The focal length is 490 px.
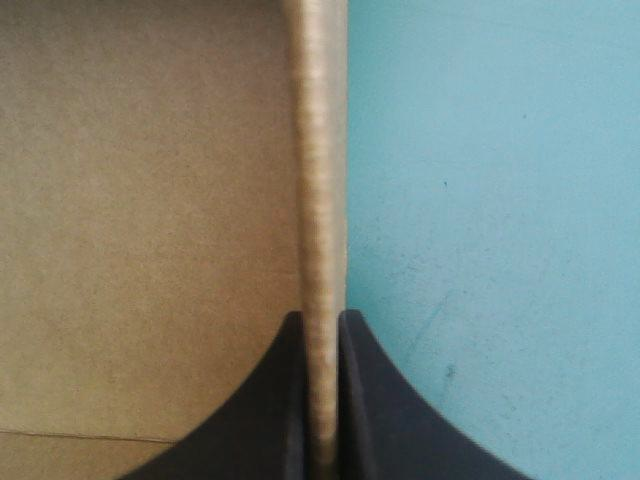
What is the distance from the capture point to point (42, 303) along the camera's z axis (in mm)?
196

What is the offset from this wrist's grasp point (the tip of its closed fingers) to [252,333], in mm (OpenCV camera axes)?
(-27, 13, 67)

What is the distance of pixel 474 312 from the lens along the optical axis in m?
0.37

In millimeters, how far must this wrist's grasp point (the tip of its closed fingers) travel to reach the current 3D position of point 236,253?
74

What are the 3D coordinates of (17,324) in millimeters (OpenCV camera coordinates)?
(-120, 43, 198)

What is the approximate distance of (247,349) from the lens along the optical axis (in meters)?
0.19

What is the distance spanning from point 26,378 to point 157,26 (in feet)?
0.49

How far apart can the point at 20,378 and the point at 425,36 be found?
404 millimetres

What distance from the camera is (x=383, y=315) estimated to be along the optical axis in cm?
37.7

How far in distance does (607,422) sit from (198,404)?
28.6cm

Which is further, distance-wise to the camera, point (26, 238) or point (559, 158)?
point (559, 158)

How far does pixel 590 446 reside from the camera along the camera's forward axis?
33.2 cm

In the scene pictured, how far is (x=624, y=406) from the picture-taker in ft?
1.10

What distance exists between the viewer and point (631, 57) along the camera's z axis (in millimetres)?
417

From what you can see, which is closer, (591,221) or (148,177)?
(148,177)

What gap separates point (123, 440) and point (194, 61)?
152 millimetres

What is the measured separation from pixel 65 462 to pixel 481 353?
27.3cm

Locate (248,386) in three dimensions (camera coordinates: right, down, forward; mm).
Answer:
(-12, 29, 83)

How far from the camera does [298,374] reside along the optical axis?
89 millimetres

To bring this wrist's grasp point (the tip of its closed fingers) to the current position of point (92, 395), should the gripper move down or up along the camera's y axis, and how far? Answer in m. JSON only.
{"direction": "down", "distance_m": 0.040}

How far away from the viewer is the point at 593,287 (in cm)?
36.4

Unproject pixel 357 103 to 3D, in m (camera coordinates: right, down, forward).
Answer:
(0.034, -0.101, 0.440)

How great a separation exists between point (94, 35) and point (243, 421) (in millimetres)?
152

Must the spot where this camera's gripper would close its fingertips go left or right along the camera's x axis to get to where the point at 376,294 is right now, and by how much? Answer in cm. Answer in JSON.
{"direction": "right", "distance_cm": 4.3}
